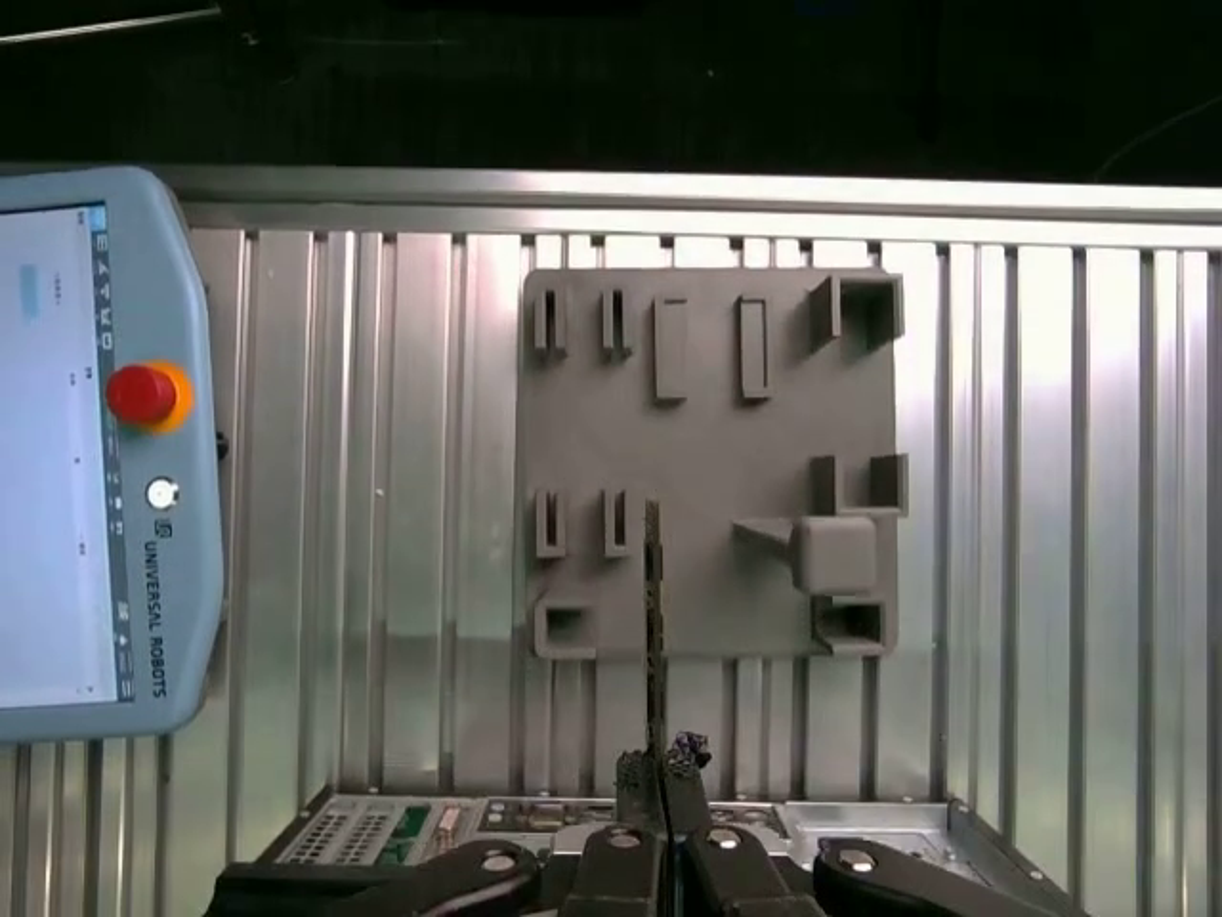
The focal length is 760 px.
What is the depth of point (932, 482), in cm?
42.9
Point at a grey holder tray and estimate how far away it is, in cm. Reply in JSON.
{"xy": [726, 440], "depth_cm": 42.1}
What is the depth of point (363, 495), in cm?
42.7
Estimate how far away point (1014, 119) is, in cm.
124.9
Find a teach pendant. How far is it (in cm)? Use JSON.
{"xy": [84, 461], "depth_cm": 39.0}
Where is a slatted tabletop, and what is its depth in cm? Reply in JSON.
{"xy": [1068, 480], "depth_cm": 43.0}
